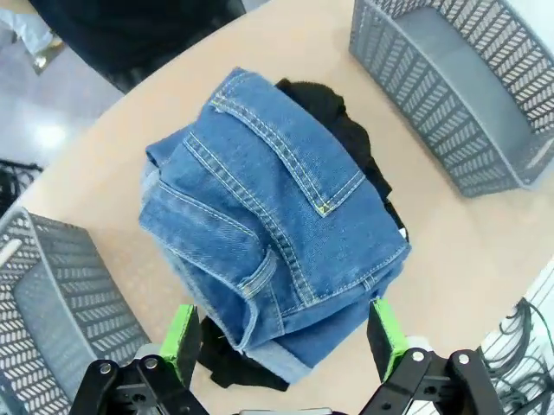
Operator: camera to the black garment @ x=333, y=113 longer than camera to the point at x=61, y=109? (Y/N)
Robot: N
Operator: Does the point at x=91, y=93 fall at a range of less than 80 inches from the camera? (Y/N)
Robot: Y
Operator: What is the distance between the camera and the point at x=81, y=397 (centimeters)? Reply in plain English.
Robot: From the lens, the point at x=81, y=397 is about 7.2 centimeters away.
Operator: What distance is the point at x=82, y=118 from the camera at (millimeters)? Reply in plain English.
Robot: From where the picture was taken, the point at x=82, y=118 is about 1352 millimeters away.
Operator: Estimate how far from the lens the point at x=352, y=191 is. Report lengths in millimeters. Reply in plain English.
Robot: The estimated depth of the point at x=352, y=191 from the camera is 240 millimeters.
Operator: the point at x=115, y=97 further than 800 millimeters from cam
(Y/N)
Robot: Y
